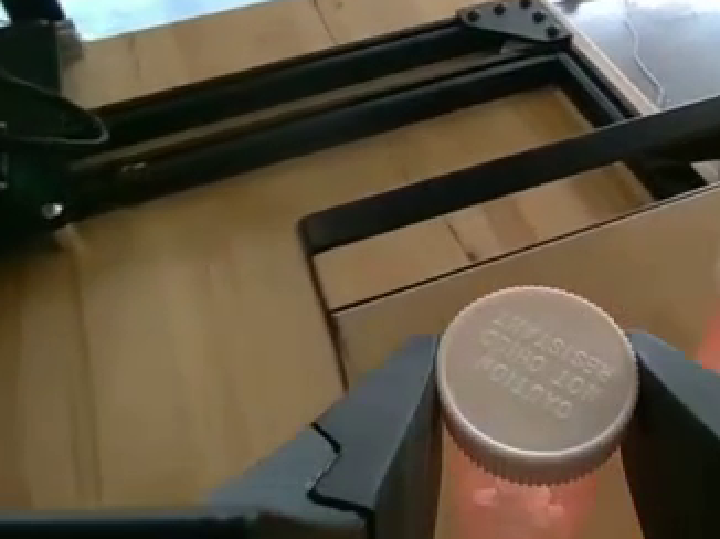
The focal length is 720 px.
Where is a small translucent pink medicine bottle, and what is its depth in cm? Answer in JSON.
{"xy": [535, 361], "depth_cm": 9.4}
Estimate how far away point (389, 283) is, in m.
0.371
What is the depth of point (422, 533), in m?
0.083
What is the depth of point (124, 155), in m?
0.419
